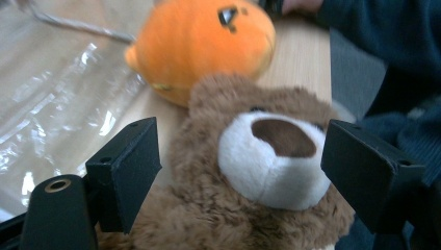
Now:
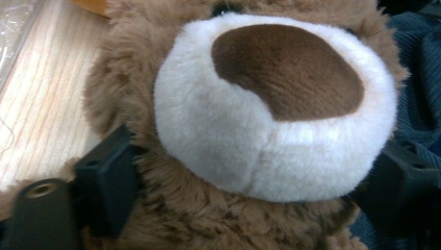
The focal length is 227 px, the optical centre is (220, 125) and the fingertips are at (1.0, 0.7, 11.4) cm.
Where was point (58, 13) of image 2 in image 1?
[147, 99]
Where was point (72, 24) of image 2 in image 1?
[153, 107]
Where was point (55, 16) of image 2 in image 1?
[145, 101]
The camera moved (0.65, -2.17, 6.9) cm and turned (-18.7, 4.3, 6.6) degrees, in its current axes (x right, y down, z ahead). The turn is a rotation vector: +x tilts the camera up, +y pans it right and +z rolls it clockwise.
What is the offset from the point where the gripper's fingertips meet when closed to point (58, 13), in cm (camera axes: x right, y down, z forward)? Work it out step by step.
Same point in image 1: (147, 99)
Lens distortion: small
With the camera's turn undone = (147, 99) rotated by (18.7, -4.3, -6.6) degrees = (112, 27)
Parallax in x = 112 - 58 = 54 px
Pixels from centre = 112 - 220 = -108 px
Depth = (focal length * move right - pixels from centre * move ahead) / parallax = (227 * 0.65 - (-108) * 6.9) / 54 = (147.55 - (-745.2)) / 54 = 892.75 / 54 = 16.5 cm
Right of the camera: about -11.9 cm
Down from the camera: about -8.3 cm
Offset = (right, down, depth) - fingertips = (-11.9, -8.3, 16.5) - (1.0, 0.7, 11.4) = (-12.9, -9.0, 5.1) cm
Between the fingers? no
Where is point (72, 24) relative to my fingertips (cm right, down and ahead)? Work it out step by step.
Same point in image 1: (153, 107)
Lens distortion: small
With the camera's turn undone = (153, 107) rotated by (18.7, -4.3, -6.6) degrees = (121, 36)
Parallax in x = 121 - 72 = 49 px
Pixels from centre = 121 - 220 = -99 px
Depth = (focal length * move right - pixels from centre * move ahead) / parallax = (227 * 0.65 - (-99) * 6.9) / 49 = (147.55 - (-683.1)) / 49 = 830.65 / 49 = 17.0 cm
Right of the camera: about -11.3 cm
Down from the camera: about -7.6 cm
Offset = (right, down, depth) - fingertips = (-11.3, -7.6, 17.0) - (1.0, 0.7, 11.4) = (-12.3, -8.3, 5.6) cm
Between the fingers? no
